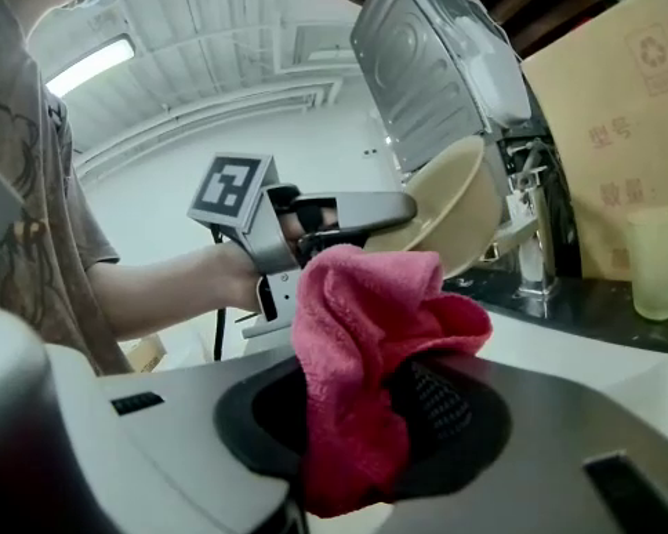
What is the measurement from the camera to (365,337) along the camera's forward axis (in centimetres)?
9.2

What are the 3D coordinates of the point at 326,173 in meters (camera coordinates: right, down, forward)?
(-0.103, -1.042, 2.178)

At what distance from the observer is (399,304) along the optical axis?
9.4 cm

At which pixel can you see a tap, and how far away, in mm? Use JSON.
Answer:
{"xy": [534, 232], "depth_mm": 181}

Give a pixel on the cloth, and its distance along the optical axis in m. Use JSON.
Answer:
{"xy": [369, 370], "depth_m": 0.093}

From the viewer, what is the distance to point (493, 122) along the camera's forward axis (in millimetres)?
406

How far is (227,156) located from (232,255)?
8.4 cm

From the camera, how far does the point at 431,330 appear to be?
9.5 centimetres

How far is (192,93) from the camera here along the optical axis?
1.538 m

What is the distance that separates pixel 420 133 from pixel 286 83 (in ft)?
5.896

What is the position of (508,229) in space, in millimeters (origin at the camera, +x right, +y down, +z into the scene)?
(197, -37, 185)

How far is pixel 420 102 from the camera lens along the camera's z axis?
56.7cm

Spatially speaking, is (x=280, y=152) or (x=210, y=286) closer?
(x=210, y=286)

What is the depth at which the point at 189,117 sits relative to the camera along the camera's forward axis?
1.573 meters

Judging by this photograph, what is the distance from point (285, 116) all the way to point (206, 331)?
2427mm

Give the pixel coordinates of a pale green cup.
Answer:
(657,260)

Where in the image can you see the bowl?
(454,207)

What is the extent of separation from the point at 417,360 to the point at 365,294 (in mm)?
39

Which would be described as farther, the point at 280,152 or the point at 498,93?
the point at 280,152

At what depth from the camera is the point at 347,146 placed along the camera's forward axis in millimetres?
2180

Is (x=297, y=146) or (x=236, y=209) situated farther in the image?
(x=297, y=146)
